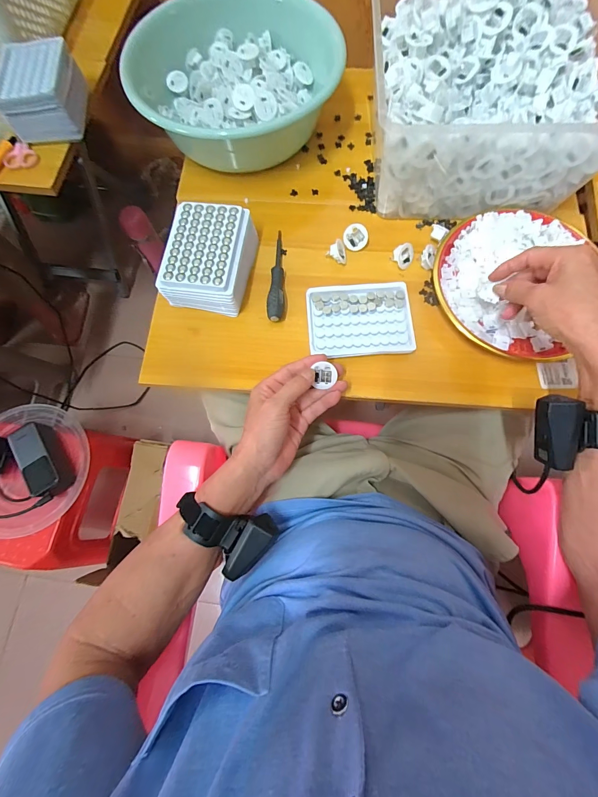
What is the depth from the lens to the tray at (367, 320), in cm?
44.0
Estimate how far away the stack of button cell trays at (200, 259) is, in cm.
44.3
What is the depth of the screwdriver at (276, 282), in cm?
45.6
